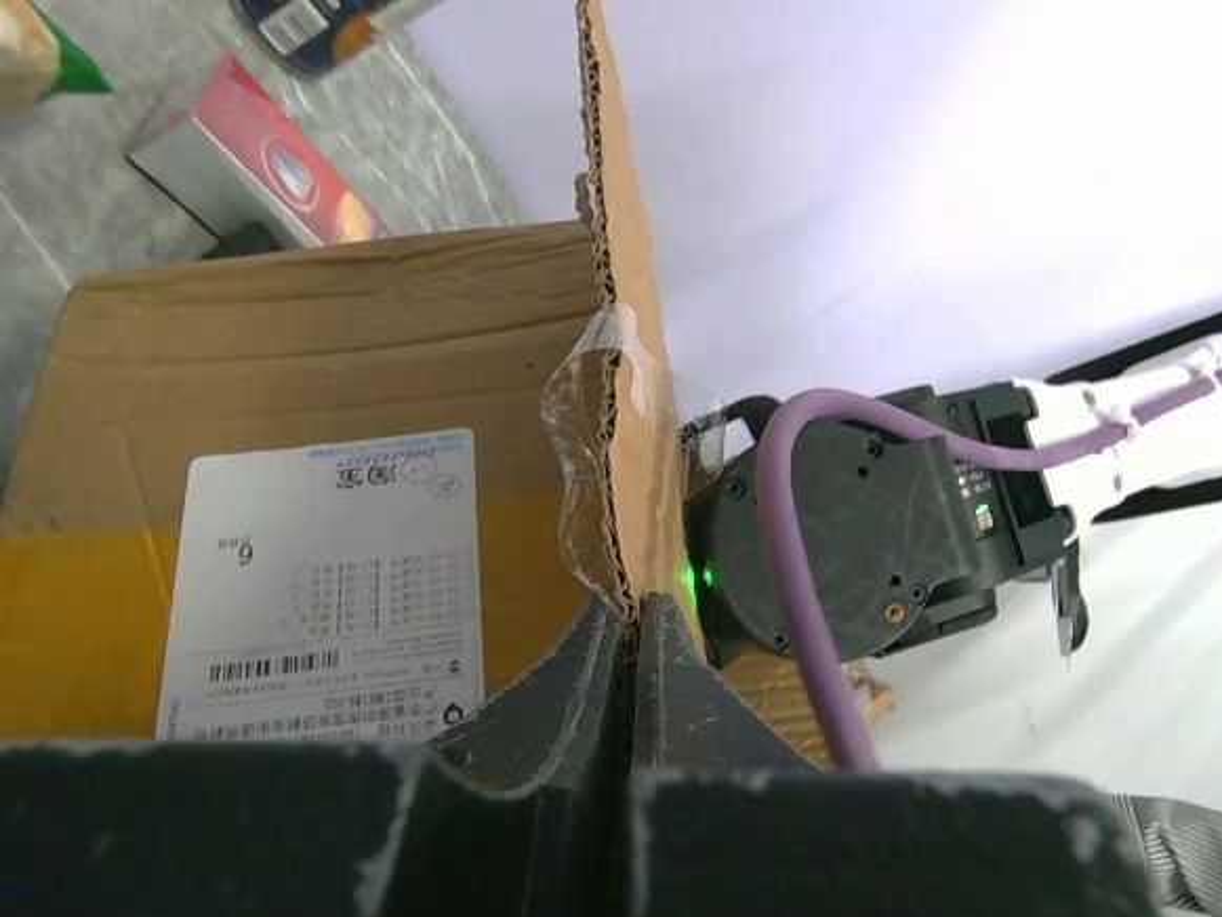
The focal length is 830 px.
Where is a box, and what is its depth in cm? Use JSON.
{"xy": [221, 148], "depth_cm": 34.9}
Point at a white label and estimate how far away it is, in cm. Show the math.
Location: (324, 594)
Endpoints: (174, 591), (477, 584)
Size in the image = √((477 - 174)² + (591 - 584)²) = 303 px
True size ≈ 8.2 cm
Distance = focal length × true size / size in the image = 830 × 8.2 / 303 = 22.5 cm
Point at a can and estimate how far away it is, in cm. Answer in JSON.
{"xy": [310, 36], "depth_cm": 44.8}
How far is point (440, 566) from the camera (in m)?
0.215
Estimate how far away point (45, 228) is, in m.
0.312
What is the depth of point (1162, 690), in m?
1.265
